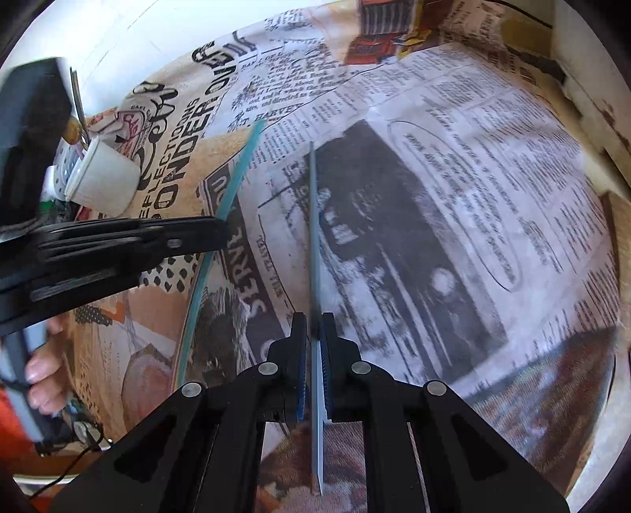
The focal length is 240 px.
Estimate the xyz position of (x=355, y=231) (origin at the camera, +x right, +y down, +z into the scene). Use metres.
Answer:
(0.027, -0.017, 0.136)

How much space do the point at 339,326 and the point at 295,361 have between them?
50mm

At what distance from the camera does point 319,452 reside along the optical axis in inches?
4.39

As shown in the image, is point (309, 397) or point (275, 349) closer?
point (275, 349)

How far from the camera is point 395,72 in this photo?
156 millimetres

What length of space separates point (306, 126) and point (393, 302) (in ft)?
0.474

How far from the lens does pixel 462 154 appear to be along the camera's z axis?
0.122 meters

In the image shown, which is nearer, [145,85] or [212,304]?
[212,304]

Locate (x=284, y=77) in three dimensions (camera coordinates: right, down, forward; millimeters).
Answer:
(-25, -194, 204)

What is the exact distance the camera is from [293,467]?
114 mm

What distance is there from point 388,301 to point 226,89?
0.304 metres

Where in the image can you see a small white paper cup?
(105, 179)

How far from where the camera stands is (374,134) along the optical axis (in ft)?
0.484

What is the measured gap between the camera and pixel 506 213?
105mm

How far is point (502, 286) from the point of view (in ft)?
0.326

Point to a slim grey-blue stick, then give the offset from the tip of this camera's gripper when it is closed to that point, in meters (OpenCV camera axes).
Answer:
[313,221], offset (0.002, -0.060, 0.017)

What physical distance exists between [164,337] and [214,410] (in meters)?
0.147

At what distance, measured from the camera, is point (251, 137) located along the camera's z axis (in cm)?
19.0
